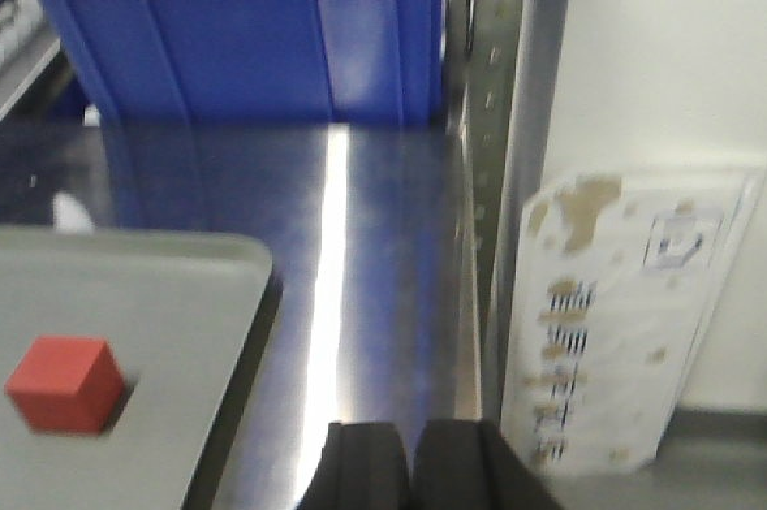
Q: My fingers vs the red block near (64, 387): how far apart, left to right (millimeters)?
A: 154mm left
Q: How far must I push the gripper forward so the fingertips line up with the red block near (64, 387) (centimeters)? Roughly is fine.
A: 15cm
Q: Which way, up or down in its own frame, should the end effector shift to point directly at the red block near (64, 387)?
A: down
